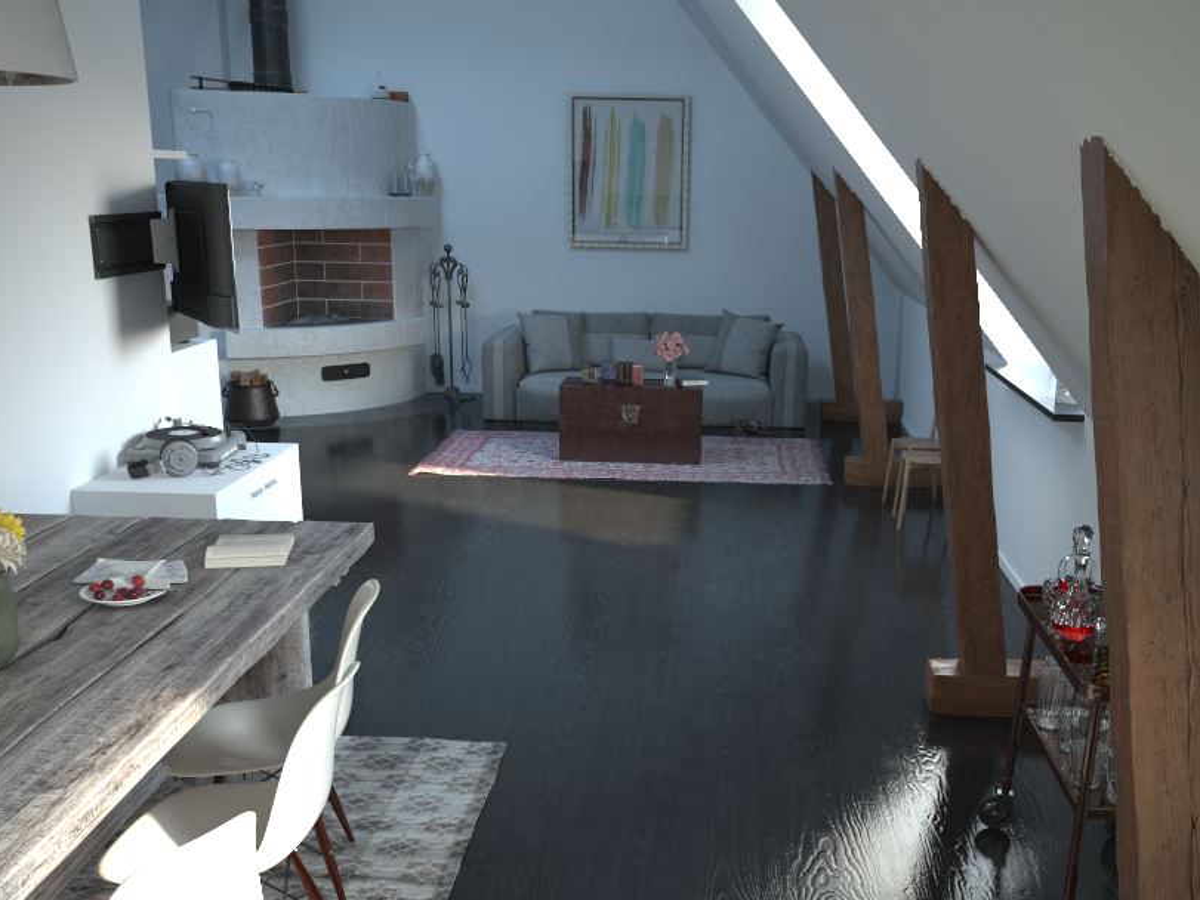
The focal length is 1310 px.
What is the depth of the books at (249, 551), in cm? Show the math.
Edges: (205, 551), (291, 549)
Actual size: about 23.3 cm
Size in the image = sqrt((291 - 205)^2 + (551 - 549)^2) = 86 px
Distance from the camera = focal length * actual size / size in the image = 1310 * 23.3 / 86 = 354.9 cm
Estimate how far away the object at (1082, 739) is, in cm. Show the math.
Edges: (1079, 710), (1079, 764)
Actual size: about 13.5 cm
Size in the image = 764 - 710 = 54 px
Distance from the camera = focal length * actual size / size in the image = 1310 * 13.5 / 54 = 327.5 cm
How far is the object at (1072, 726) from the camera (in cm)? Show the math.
Edges: (1074, 706), (1070, 753)
Actual size: about 12.2 cm
Size in the image = sqrt((1074 - 1070)^2 + (753 - 706)^2) = 47 px
Distance from the camera = focal length * actual size / size in the image = 1310 * 12.2 / 47 = 340.0 cm
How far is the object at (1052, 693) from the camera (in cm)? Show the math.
Edges: (1055, 664), (1051, 730)
Actual size: about 17.8 cm
Size in the image = sqrt((1055 - 1051)^2 + (730 - 664)^2) = 66 px
Distance from the camera = focal length * actual size / size in the image = 1310 * 17.8 / 66 = 353.3 cm
